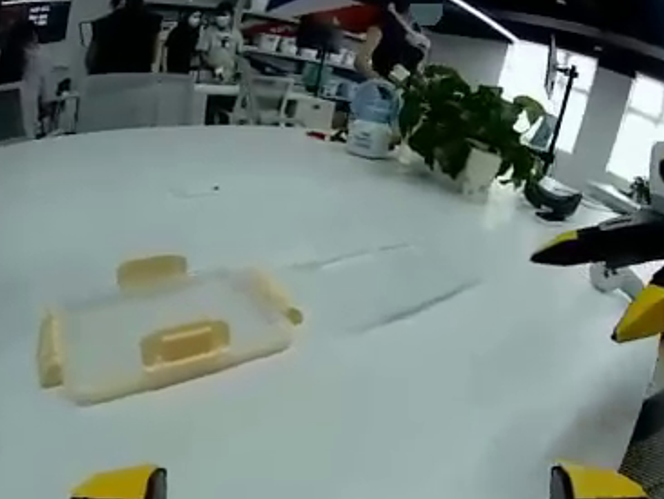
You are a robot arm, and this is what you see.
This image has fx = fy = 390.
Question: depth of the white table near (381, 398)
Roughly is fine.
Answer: Roughly 10 inches.

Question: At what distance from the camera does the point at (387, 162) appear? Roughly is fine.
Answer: Roughly 39 inches.

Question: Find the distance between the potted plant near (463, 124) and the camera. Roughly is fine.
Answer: Roughly 30 inches.

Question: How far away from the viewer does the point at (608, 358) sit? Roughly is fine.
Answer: Roughly 13 inches.

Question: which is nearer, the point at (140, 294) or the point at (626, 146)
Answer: The point at (140, 294).

